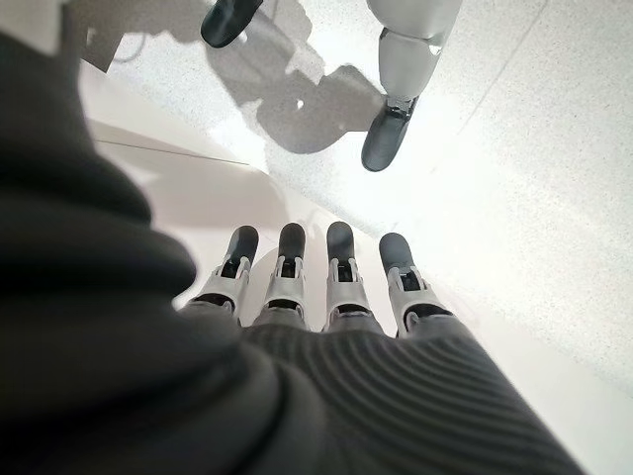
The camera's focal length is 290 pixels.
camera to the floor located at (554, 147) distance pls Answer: 20.4 in
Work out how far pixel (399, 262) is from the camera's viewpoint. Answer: 4.4 in
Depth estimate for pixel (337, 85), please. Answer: 21.6 in
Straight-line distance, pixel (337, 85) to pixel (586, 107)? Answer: 16.8 in
